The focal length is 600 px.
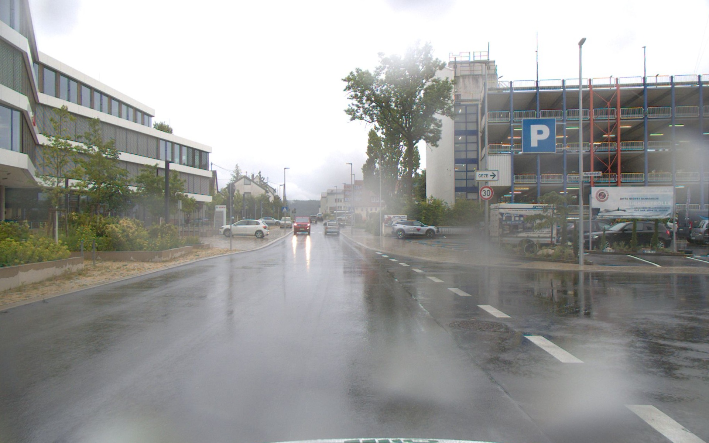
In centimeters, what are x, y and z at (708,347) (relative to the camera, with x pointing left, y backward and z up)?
(-433, -742, -153)

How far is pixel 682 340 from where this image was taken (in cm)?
784

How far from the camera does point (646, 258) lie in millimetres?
26668

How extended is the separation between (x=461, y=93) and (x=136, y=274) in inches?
2352

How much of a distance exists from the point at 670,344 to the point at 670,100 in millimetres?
65207

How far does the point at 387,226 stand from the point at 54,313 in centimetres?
4918

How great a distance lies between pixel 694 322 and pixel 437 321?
3.93m

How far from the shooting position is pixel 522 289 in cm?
2620

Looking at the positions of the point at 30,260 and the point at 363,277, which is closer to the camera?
the point at 30,260

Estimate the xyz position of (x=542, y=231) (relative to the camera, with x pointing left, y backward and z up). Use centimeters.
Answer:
(-807, -2642, -57)

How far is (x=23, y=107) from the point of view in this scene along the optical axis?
1754 inches

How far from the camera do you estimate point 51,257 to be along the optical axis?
1573 cm

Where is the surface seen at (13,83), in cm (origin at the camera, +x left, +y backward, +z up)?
(2539, -4363, 937)

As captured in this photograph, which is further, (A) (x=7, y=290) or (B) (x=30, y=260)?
(B) (x=30, y=260)

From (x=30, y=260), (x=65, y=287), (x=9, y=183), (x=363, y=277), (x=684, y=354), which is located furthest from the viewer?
(x=363, y=277)

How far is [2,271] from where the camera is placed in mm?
12588

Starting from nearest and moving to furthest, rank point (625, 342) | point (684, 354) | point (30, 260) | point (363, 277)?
1. point (684, 354)
2. point (625, 342)
3. point (30, 260)
4. point (363, 277)

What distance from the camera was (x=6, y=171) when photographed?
45129 millimetres

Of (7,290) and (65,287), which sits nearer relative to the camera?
(7,290)

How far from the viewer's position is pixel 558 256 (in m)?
22.9

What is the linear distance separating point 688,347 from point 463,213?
51.0m

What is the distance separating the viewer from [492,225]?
90.1ft

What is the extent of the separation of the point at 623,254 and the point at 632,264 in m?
4.39
